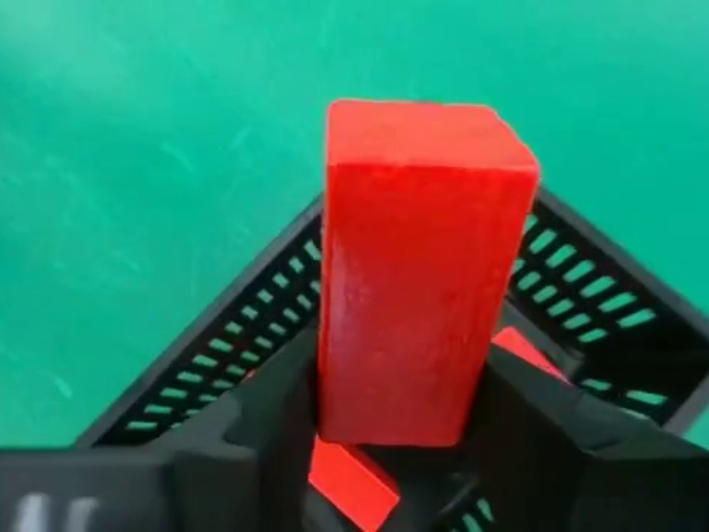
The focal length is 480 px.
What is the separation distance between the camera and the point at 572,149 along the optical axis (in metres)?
0.195

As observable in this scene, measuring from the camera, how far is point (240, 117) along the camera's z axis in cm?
21.1

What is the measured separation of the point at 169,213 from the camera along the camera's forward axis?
20.2cm

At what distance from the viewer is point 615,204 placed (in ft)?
0.616

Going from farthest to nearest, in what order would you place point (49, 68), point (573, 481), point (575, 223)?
point (49, 68)
point (575, 223)
point (573, 481)

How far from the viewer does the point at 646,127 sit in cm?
19.4

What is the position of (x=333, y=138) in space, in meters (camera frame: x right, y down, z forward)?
(-0.003, -0.018, 0.069)

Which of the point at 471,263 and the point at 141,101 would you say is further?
the point at 141,101

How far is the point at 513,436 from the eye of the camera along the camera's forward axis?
77mm

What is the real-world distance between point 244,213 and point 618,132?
15.5 centimetres

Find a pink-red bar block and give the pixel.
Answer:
(418, 266)

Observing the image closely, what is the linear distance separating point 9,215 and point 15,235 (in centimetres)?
1.1

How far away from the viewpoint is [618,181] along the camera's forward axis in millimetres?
190

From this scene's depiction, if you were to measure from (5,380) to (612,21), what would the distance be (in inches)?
11.60

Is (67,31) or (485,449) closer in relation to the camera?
(485,449)

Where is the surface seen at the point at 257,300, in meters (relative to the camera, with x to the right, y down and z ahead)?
(-0.029, 0.010, 0.143)

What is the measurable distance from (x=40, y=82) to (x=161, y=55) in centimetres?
6.1

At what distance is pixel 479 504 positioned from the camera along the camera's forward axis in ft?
0.506
